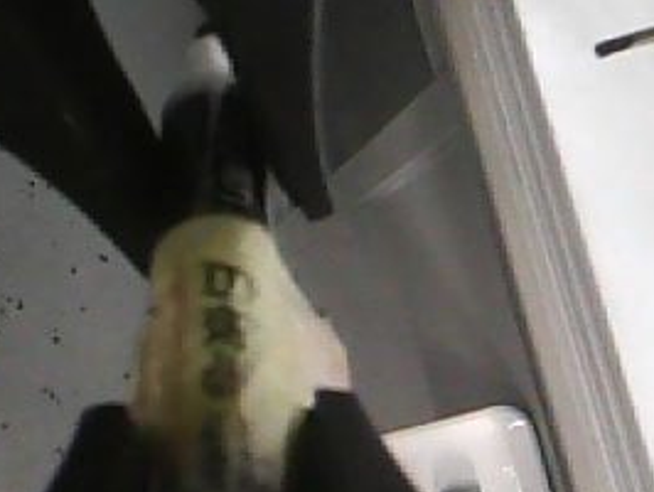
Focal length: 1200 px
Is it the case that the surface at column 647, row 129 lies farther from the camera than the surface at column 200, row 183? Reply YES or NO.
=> YES
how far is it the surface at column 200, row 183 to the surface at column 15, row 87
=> about 3.0 centimeters
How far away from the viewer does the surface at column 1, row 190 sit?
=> about 109.6 centimeters
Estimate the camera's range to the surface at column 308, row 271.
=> about 64.2 centimeters
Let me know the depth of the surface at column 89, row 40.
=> about 13.7 centimeters
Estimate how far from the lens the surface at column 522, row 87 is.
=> about 28.4 centimeters
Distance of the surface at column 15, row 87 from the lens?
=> about 12.0 centimeters
